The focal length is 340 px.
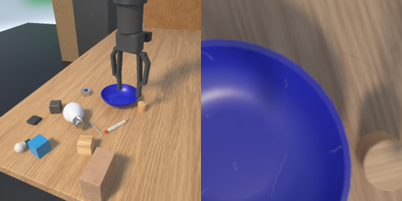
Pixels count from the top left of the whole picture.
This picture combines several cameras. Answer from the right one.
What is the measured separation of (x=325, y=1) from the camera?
0.627ft

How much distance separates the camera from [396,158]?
17.0 cm

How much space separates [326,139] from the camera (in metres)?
0.177

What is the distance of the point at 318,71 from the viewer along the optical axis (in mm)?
194

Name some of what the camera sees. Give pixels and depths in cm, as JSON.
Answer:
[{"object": "cylinder", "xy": [385, 160], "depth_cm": 17.0}, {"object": "bowl", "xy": [218, 165], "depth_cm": 19.4}]
